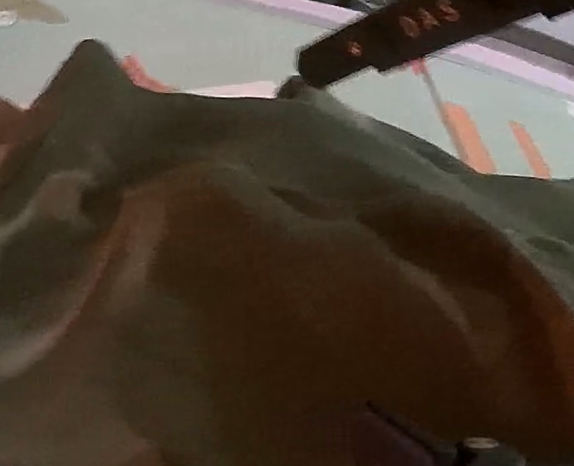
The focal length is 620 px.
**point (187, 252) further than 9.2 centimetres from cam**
yes

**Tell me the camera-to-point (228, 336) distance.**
21.2 centimetres

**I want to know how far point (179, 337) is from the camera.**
20.8 centimetres

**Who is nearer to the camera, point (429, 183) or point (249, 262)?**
point (249, 262)

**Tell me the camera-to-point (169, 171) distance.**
25.6 centimetres

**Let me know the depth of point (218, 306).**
21.6 centimetres

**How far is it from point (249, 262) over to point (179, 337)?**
3.9 centimetres

